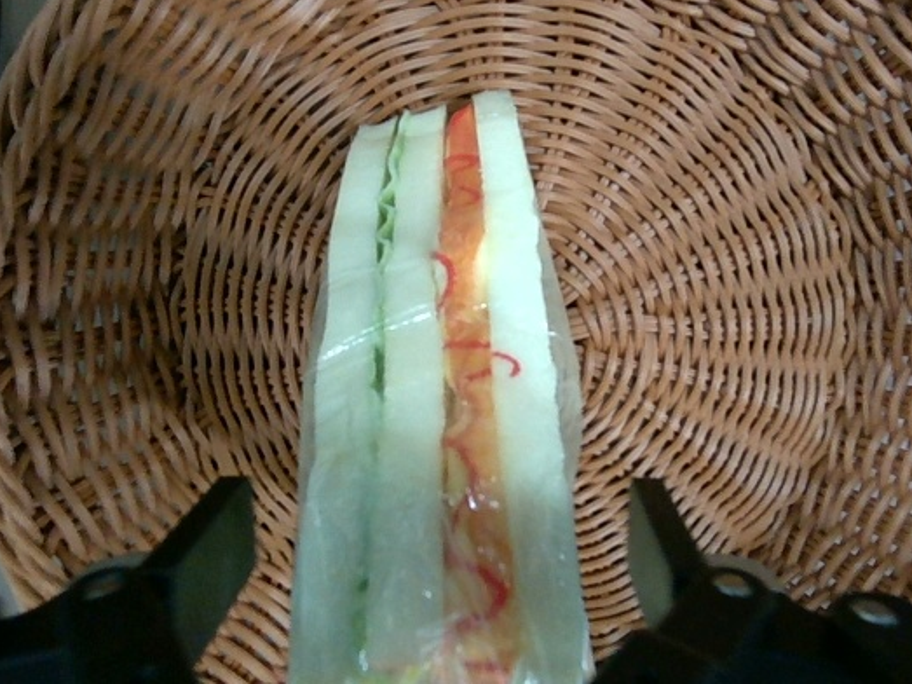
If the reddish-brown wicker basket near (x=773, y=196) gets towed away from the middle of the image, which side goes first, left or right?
right
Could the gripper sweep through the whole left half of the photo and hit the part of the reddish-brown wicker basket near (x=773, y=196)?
no
